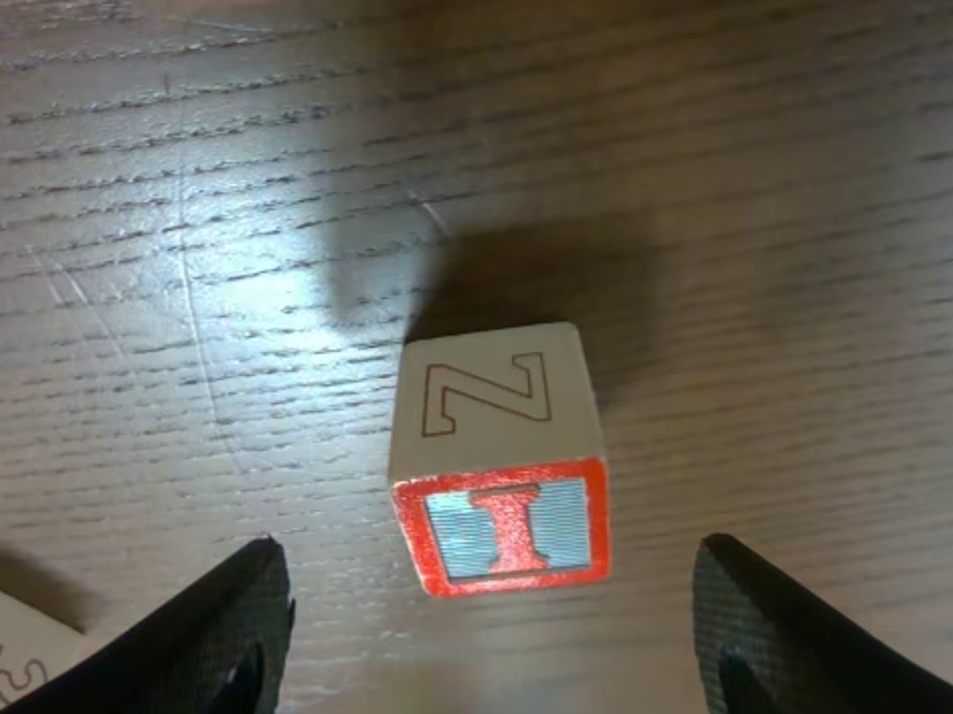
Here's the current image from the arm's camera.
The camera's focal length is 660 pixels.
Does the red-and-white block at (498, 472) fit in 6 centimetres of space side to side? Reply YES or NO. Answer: YES
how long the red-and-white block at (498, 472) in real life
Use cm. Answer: 4.1 centimetres
